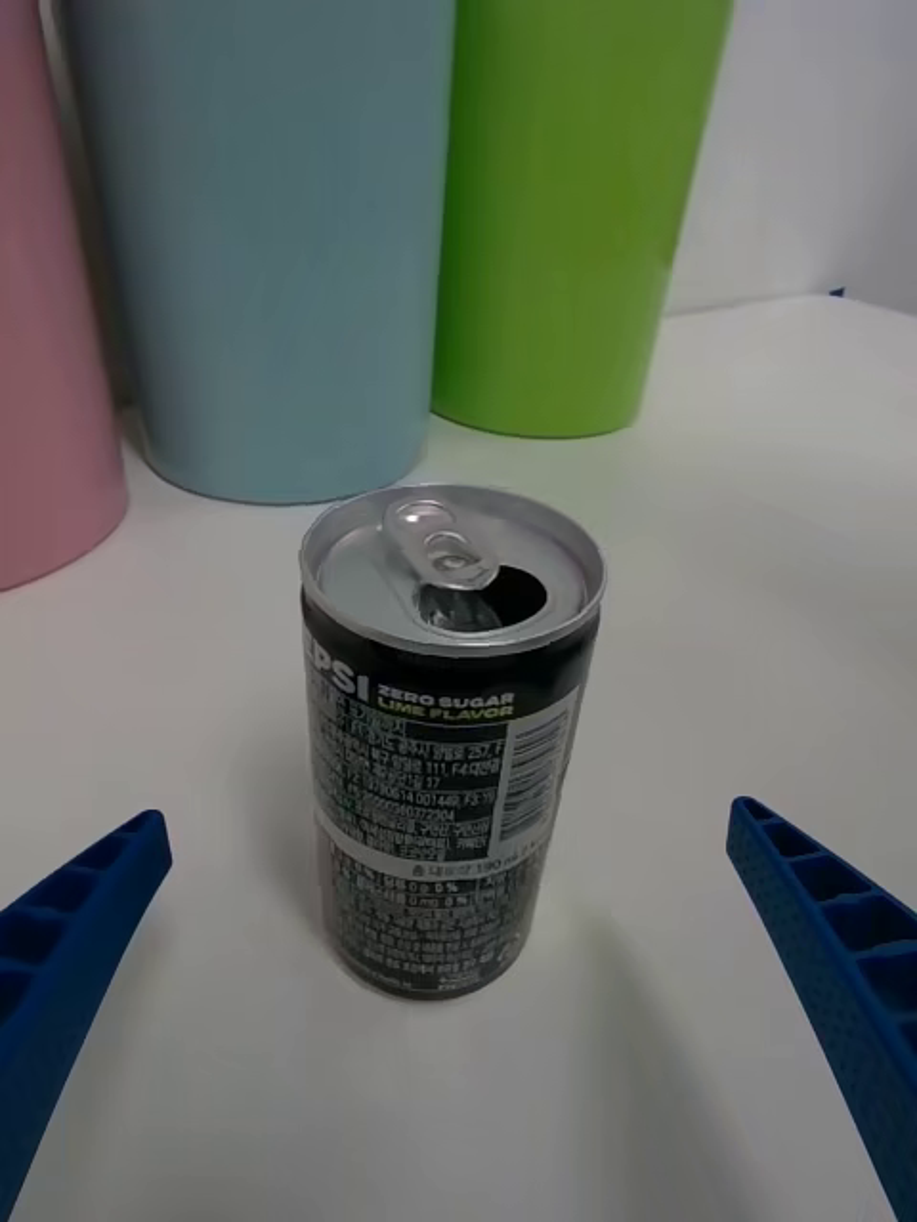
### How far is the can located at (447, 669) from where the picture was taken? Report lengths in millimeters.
~109 mm

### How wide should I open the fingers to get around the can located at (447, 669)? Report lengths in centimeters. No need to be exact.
~5 cm

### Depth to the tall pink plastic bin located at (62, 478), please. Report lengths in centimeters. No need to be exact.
~29 cm

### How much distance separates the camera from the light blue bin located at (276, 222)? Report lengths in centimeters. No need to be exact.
~28 cm

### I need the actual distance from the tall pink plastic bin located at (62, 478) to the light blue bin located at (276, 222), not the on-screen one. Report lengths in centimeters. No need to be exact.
~13 cm

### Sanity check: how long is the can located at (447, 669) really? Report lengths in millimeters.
~109 mm

